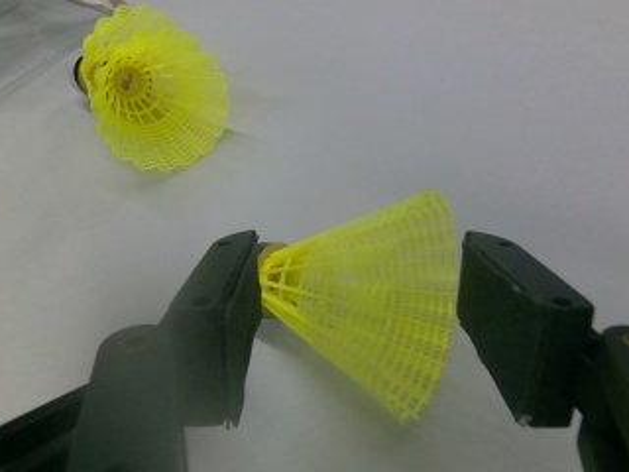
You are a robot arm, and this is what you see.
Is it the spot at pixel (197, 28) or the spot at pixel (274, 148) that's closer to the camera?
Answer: spot at pixel (274, 148)
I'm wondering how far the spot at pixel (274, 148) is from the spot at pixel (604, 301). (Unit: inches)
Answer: 6.1
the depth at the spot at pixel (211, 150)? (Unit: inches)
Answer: 8.7
